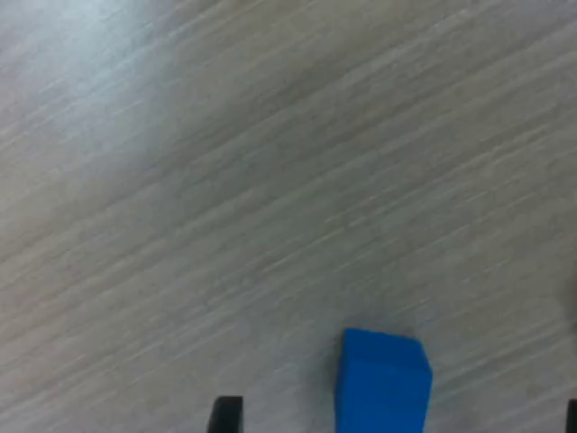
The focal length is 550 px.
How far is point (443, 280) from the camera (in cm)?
18.1
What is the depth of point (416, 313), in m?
0.18
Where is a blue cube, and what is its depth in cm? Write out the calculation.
Pixel: (385, 374)
Edges: (337, 379), (429, 392)
Apparent size = √((429 − 337)² + (392 − 379)²) = 93 px
Physical size ≈ 2.8 cm
Distance = focal length × physical size ÷ apparent size = 550 × 2.8 ÷ 93 = 16.6 cm
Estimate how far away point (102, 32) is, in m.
0.17
